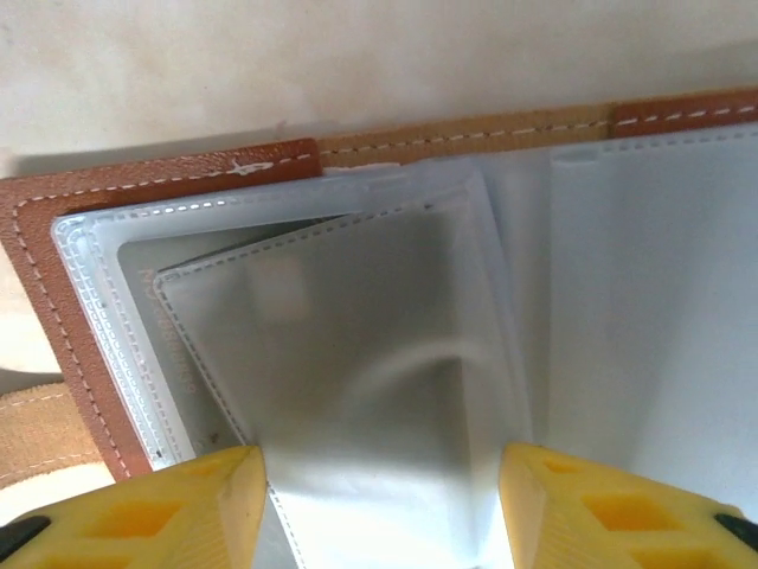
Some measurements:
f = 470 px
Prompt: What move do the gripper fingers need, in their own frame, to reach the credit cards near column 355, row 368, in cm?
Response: left 0; up 2; forward 0

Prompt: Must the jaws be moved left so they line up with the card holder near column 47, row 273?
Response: Yes

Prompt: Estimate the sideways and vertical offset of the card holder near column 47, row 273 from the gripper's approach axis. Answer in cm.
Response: left 6; up 4

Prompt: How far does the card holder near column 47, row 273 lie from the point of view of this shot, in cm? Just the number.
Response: 8

